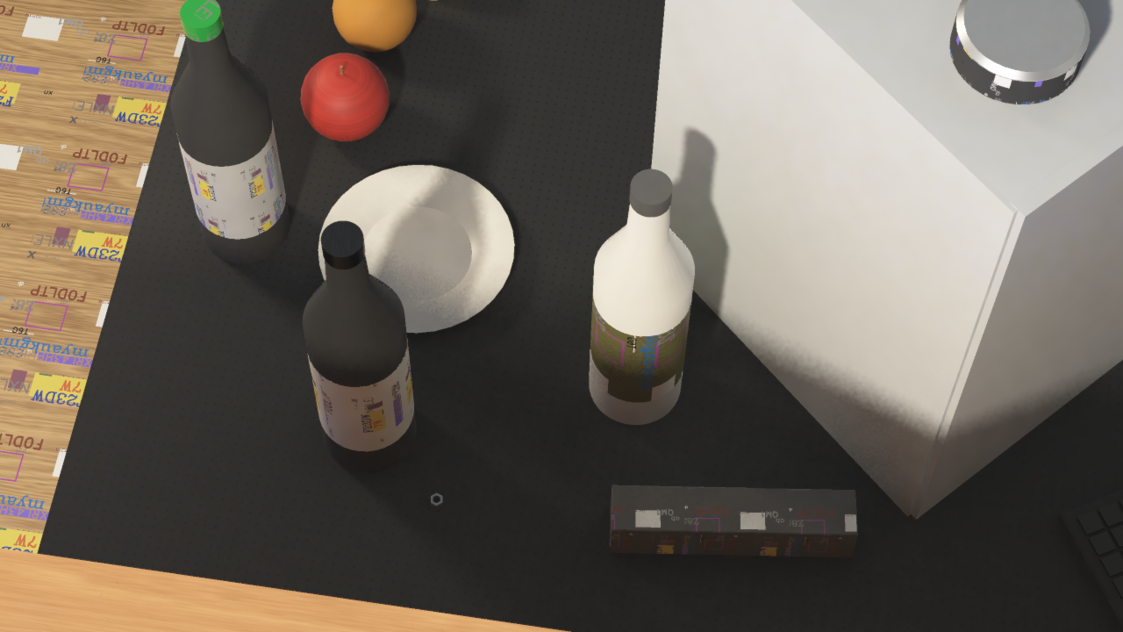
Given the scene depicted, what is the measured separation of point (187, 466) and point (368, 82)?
364 mm

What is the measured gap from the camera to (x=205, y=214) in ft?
6.094

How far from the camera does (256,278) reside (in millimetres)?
1904

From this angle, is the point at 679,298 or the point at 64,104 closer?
the point at 679,298

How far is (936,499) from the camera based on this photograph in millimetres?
1798

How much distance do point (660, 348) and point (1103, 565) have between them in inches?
15.35

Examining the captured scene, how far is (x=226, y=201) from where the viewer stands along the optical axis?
182.5 centimetres

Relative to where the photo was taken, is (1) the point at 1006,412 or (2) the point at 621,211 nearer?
(1) the point at 1006,412

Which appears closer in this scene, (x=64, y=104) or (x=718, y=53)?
(x=718, y=53)

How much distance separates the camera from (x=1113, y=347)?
5.970 ft

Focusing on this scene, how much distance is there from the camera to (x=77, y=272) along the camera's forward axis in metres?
2.679

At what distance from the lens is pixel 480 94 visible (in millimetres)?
1998

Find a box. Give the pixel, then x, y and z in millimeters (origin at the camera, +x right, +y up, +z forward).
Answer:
(733, 520), at (133, -159, 1750)

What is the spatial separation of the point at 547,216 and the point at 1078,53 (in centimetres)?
62.1

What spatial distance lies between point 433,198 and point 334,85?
0.128 m

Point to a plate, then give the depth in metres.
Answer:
[430, 241], 1.918 metres

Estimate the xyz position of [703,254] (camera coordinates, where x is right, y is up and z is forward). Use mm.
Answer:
(116, 51, 1842)

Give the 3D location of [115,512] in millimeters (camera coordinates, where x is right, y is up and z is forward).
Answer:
(-356, -156, 1797)

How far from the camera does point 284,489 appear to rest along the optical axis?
71.20 inches
